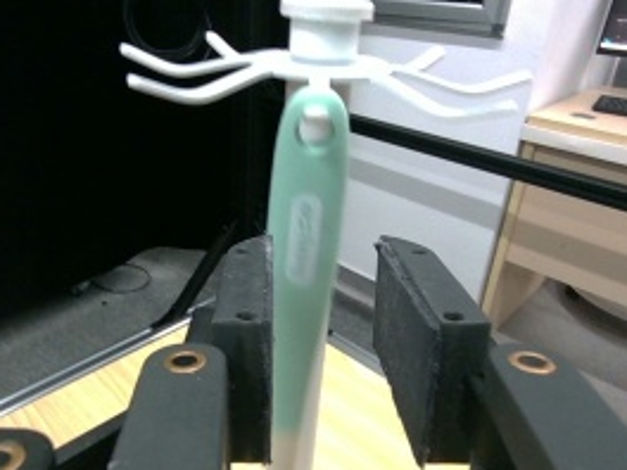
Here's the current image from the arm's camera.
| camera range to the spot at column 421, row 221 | 1.6 m |
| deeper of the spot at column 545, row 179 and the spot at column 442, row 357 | the spot at column 545, row 179 |
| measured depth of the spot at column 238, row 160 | 1.6 m |
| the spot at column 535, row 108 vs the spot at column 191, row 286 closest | the spot at column 535, row 108 |
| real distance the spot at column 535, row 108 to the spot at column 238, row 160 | 0.8 m |
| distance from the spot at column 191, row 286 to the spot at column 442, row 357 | 1.6 m |
